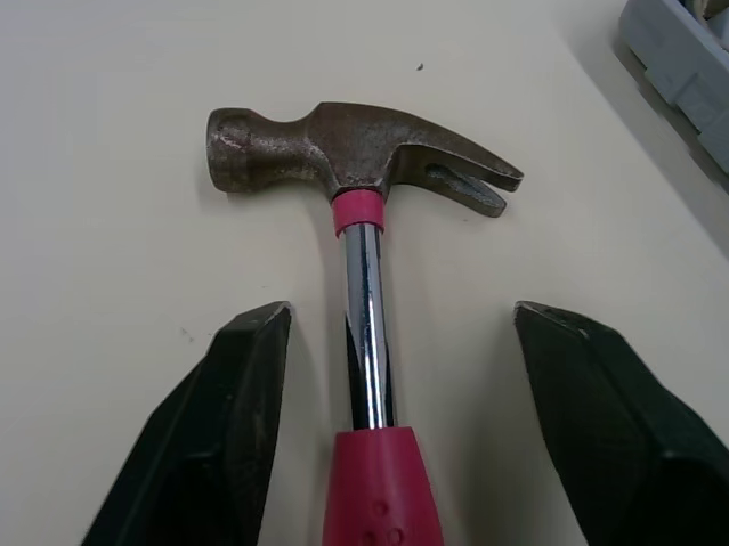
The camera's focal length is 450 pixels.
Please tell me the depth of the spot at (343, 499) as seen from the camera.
The spot at (343, 499) sits about 7.9cm away.
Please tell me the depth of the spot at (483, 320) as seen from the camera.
The spot at (483, 320) sits about 10.4cm away.
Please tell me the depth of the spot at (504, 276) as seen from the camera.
The spot at (504, 276) sits about 11.0cm away.
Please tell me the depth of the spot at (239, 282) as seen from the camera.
The spot at (239, 282) sits about 10.6cm away.
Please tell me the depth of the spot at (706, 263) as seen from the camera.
The spot at (706, 263) sits about 11.1cm away.
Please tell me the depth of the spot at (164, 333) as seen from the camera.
The spot at (164, 333) sits about 10.0cm away.
